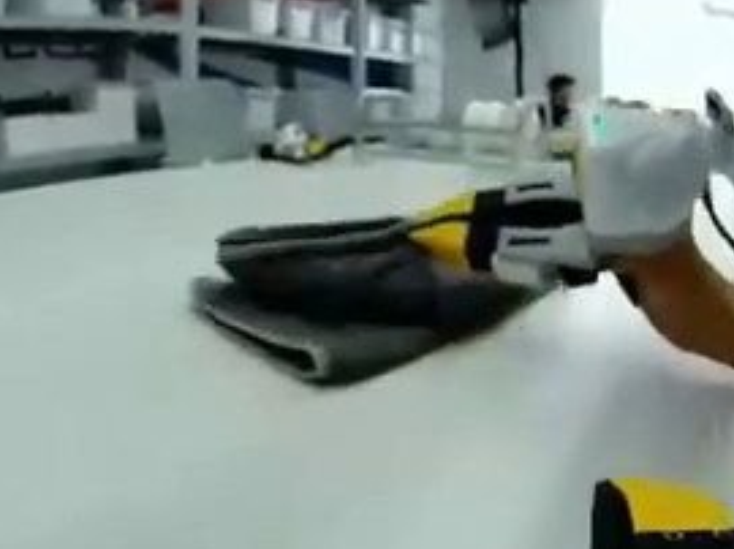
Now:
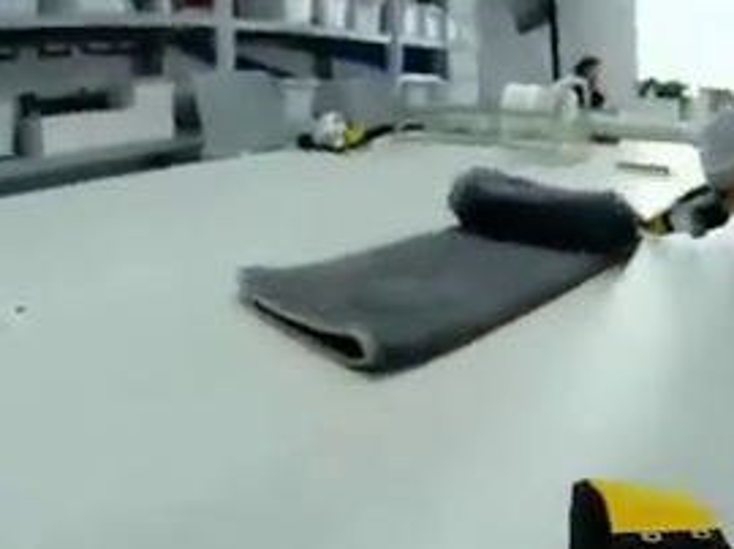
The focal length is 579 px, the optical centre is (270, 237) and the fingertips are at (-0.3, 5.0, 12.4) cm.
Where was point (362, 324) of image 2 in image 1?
[315, 338]
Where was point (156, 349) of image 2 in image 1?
[113, 356]
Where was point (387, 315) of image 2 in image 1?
[339, 329]
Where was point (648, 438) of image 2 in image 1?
[599, 456]
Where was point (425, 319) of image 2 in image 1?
[376, 333]
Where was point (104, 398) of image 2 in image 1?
[63, 403]
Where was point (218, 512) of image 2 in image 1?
[175, 519]
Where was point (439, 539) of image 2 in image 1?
out of view
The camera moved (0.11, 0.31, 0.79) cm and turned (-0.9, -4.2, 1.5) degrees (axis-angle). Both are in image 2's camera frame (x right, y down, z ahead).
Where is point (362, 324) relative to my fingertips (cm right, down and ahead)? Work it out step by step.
Match in image 1: (315, 338)
Lens distortion: small
With the camera's turn undone = (315, 338) rotated by (0.9, 4.2, -1.5) degrees = (360, 328)
Shift in y = 328 − 324 = 4 px, too small to triangulate
Estimated depth ≈ 32.6 cm
Right of the camera ≈ 5.3 cm
Down from the camera ≈ 5.0 cm
From the fingertips = (right, down, depth) − fingertips = (5.3, 5.0, 32.6) − (-0.3, 5.0, 12.4) = (5.6, 0.0, 20.2) cm
Between the fingers? no
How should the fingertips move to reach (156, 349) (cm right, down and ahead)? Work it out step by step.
Match in image 1: (113, 356)
Lens distortion: small
With the camera's turn undone = (113, 356) rotated by (0.9, 4.2, -1.5) degrees = (161, 348)
Shift in x = 161 − 156 = 5 px, too small to triangulate
Estimated depth ≈ 34.7 cm
Right of the camera ≈ -7.1 cm
Down from the camera ≈ 6.9 cm
From the fingertips = (right, down, depth) − fingertips = (-7.1, 6.9, 34.7) − (-0.3, 5.0, 12.4) = (-6.8, 1.9, 22.3) cm
Between the fingers? no
